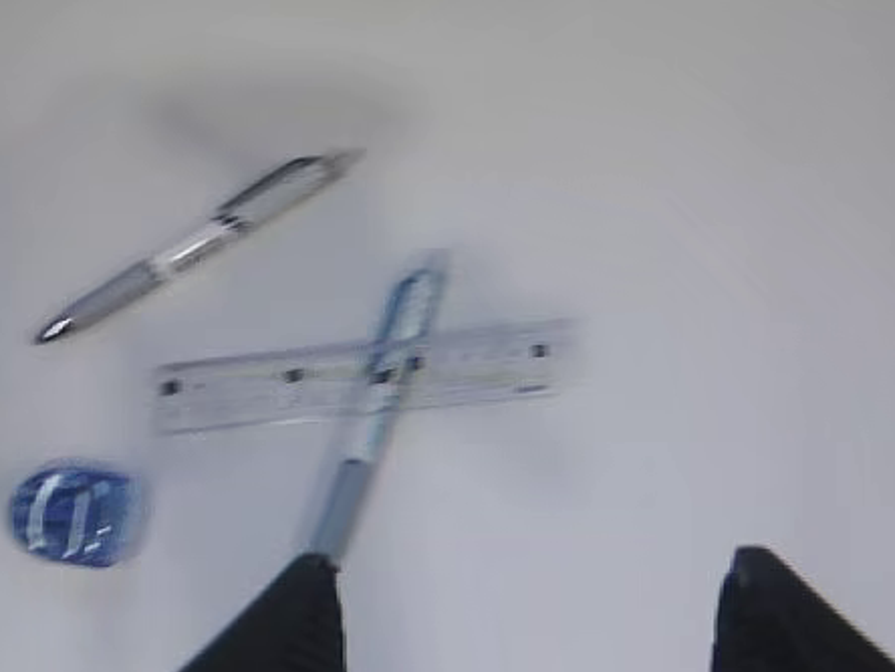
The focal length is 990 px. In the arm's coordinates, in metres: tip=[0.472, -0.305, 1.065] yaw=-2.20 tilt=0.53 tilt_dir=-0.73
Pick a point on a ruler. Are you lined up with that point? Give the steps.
Ruler: at (494, 364)
Going straight down, the gripper lands at: (465, 507)
Offset right in the picture ~ 0.011 m
Offset up in the picture ~ 0.058 m
Picture right, in the arm's axes = (cos(yaw), sin(yaw)) = (cos(-2.20), sin(-2.20)) = (-0.589, -0.808)
Picture up, in the arm's axes = (-sin(yaw), cos(yaw)) = (0.808, -0.589)
Move = offset right * picture right + offset up * picture up = 0.011 * (-0.589, -0.808) + 0.058 * (0.808, -0.589) = (0.040, -0.043) m
New position = tip + move = (0.472, -0.305) + (0.040, -0.043) = (0.512, -0.348) m
Distance to move = sqrt(0.040**2 + (-0.043)**2) = 0.059 m
Lined up (within 0.02 m)? 0.059 >= 0.02, so no
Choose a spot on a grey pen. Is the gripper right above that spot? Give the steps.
Grey pen: at (301, 176)
Going straight down, the gripper lands at: (465, 507)
Offset right in the picture ~ -0.068 m
Offset up in the picture ~ 0.136 m
Picture right, in the arm's axes = (cos(yaw), sin(yaw)) = (cos(-2.20), sin(-2.20)) = (-0.589, -0.808)
Picture up, in the arm's axes = (-sin(yaw), cos(yaw)) = (0.808, -0.589)
Move = offset right * picture right + offset up * picture up = -0.068 * (-0.589, -0.808) + 0.136 * (0.808, -0.589) = (0.150, -0.025) m
New position = tip + move = (0.472, -0.305) + (0.150, -0.025) = (0.622, -0.330) m
Distance to move = sqrt(0.150**2 + (-0.025)**2) = 0.152 m
Lined up (within 0.02 m)? 0.152 >= 0.02, so no
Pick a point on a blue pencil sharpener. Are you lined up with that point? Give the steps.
Blue pencil sharpener: at (73, 511)
Going straight down, the gripper lands at: (465, 507)
Offset right in the picture ~ -0.146 m
Offset up in the picture ~ 0.000 m
Picture right, in the arm's axes = (cos(yaw), sin(yaw)) = (cos(-2.20), sin(-2.20)) = (-0.589, -0.808)
Picture up, in the arm's axes = (-sin(yaw), cos(yaw)) = (0.808, -0.589)
Move = offset right * picture right + offset up * picture up = -0.146 * (-0.589, -0.808) + 0.000 * (0.808, -0.589) = (0.086, 0.118) m
New position = tip + move = (0.472, -0.305) + (0.086, 0.118) = (0.558, -0.187) m
Distance to move = sqrt(0.086**2 + 0.118**2) = 0.146 m
Lined up (within 0.02 m)? 0.146 >= 0.02, so no
